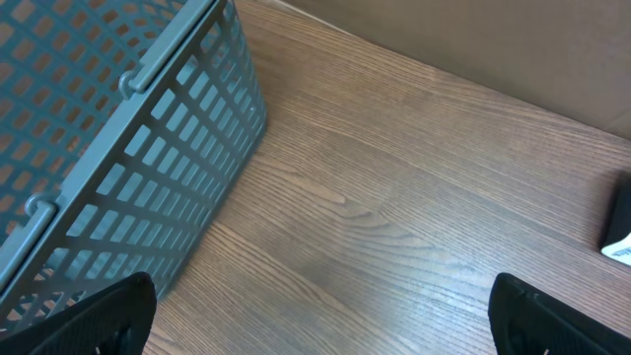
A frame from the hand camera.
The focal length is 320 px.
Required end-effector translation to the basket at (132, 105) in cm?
The fingertips need to go 12.8 centimetres left, 2.0 centimetres up and 15.1 centimetres forward.

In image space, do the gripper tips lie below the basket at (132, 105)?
Yes.

